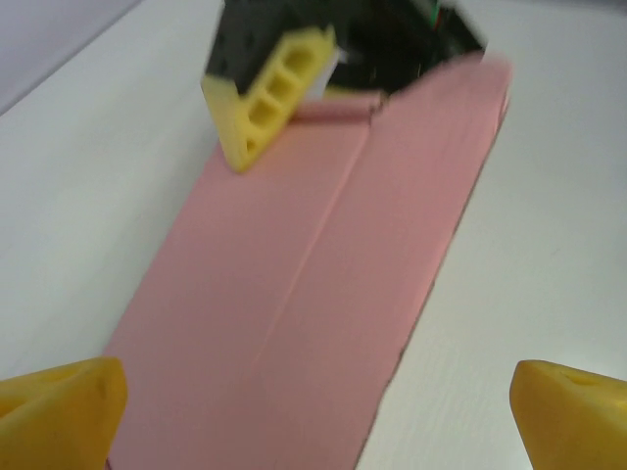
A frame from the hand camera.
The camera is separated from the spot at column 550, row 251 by 291 millimeters.
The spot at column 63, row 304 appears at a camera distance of 318 millimeters.
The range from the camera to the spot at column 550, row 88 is 378 millimeters.
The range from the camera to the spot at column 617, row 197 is 307 millimeters.
